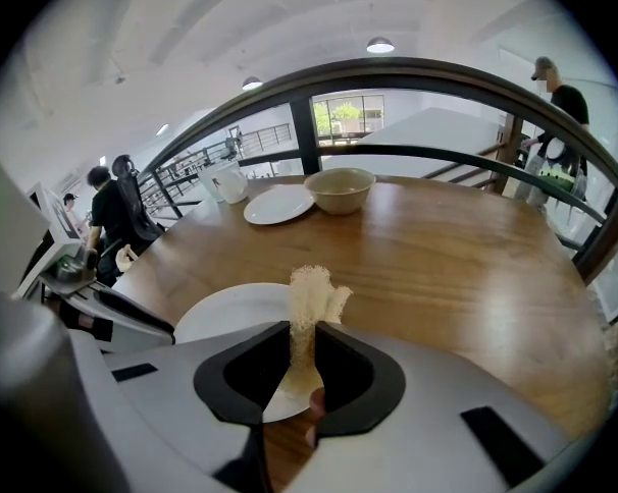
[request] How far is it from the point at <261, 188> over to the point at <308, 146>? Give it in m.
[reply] 0.197
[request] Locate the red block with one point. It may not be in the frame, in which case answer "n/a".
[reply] n/a
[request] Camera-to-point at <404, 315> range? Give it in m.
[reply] 0.122
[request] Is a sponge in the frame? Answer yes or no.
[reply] yes
